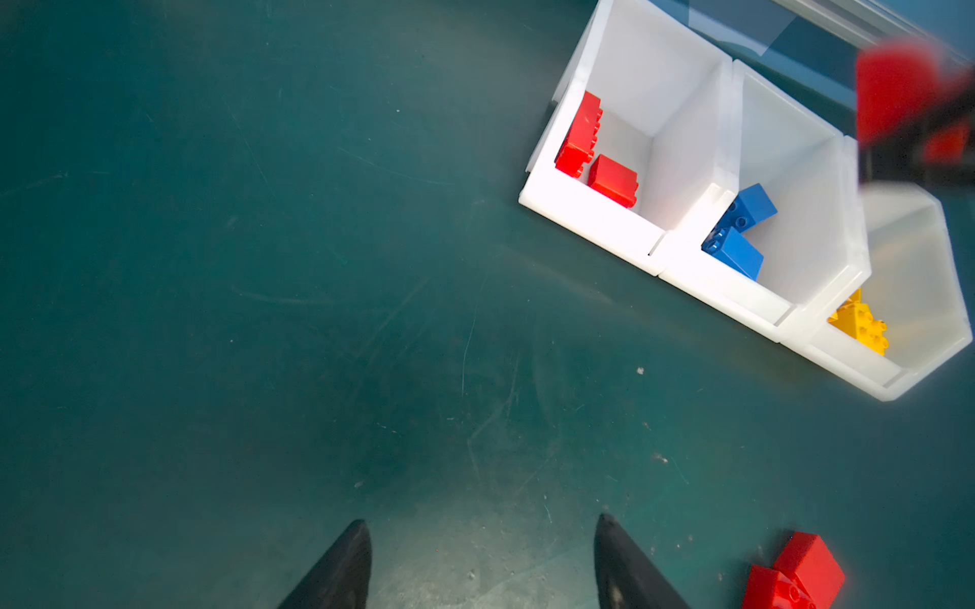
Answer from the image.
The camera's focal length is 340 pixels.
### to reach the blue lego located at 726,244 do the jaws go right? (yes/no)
yes

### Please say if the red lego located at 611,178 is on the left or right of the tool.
right

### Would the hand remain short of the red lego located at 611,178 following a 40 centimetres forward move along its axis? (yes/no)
no

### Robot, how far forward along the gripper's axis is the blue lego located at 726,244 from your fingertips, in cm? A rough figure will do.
21

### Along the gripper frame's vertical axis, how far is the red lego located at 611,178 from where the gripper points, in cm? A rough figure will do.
up by 6

